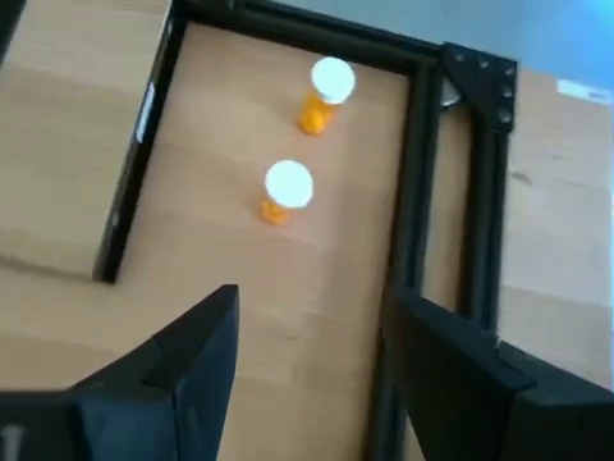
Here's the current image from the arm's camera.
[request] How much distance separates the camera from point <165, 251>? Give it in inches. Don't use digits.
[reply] eleven inches
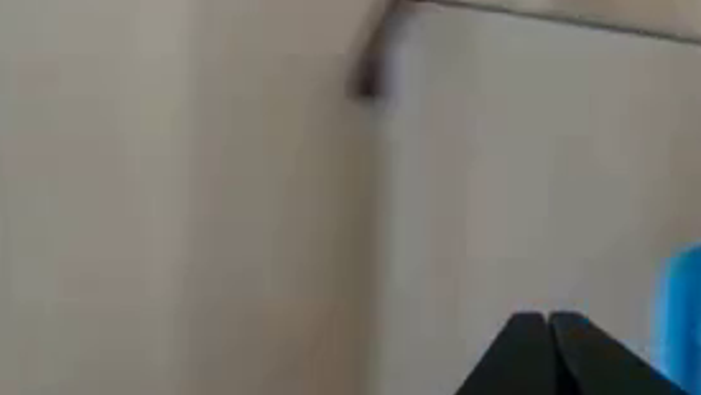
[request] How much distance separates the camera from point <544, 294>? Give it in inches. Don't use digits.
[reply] six inches
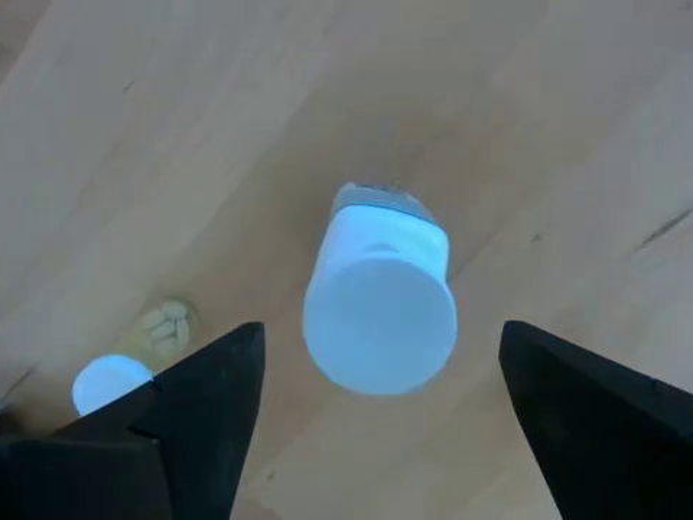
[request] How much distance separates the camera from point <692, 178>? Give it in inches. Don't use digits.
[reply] seven inches
